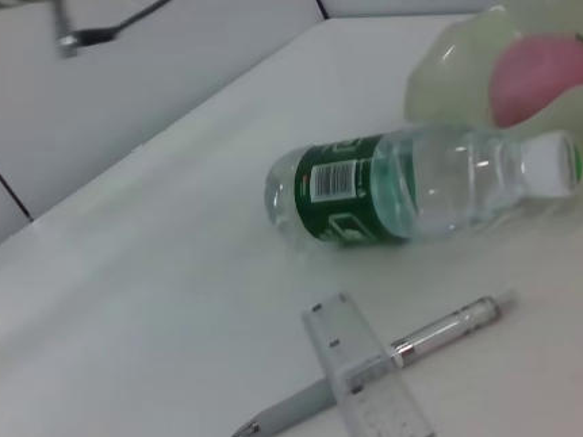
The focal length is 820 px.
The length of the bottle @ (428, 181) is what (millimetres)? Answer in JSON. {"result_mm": 180}
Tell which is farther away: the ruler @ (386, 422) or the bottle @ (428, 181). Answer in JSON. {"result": "bottle"}
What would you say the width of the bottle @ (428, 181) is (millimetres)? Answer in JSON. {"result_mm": 60}
